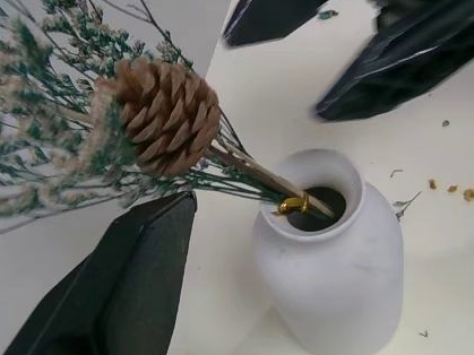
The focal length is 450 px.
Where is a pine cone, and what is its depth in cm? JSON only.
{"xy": [170, 107], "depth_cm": 12.2}
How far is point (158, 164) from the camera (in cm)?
12.4
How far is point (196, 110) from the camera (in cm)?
12.5
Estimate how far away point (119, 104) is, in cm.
11.7
